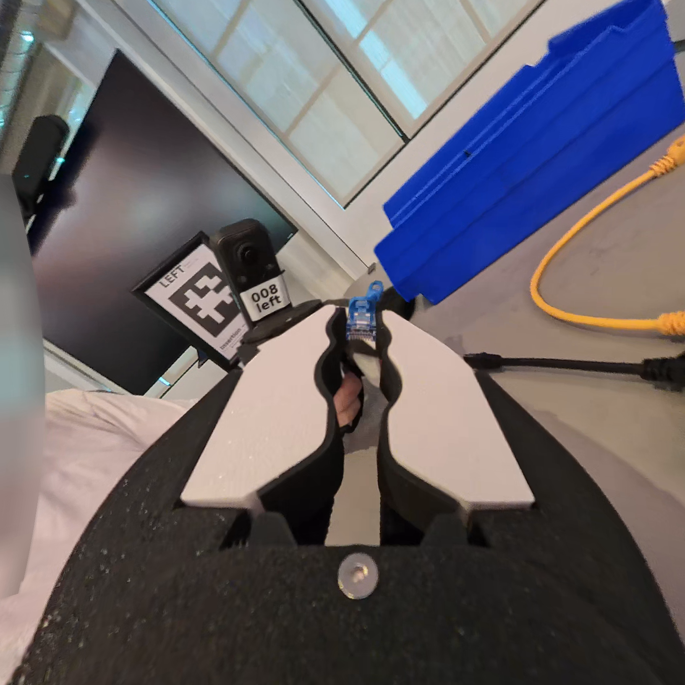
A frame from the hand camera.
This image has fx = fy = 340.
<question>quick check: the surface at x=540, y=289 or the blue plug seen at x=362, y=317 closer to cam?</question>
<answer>The blue plug seen at x=362, y=317.</answer>
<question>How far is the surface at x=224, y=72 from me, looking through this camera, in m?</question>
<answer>Approximately 2.526 m.</answer>
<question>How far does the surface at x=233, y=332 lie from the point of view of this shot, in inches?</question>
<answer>Approximately 37.5 in.</answer>
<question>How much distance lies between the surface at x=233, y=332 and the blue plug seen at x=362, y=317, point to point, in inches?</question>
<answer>Approximately 34.5 in.</answer>
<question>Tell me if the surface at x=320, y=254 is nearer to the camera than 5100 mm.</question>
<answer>Yes.</answer>
